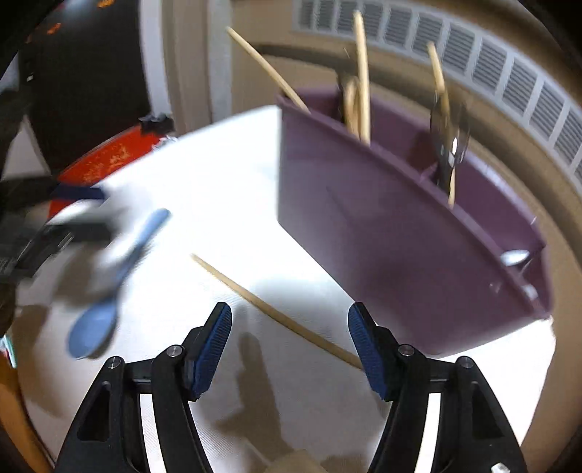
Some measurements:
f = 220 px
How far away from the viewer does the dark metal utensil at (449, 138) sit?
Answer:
8.8 cm
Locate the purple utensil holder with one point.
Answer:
(400, 226)
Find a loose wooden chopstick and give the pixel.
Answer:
(276, 313)
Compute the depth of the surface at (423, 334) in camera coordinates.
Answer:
10.6 cm
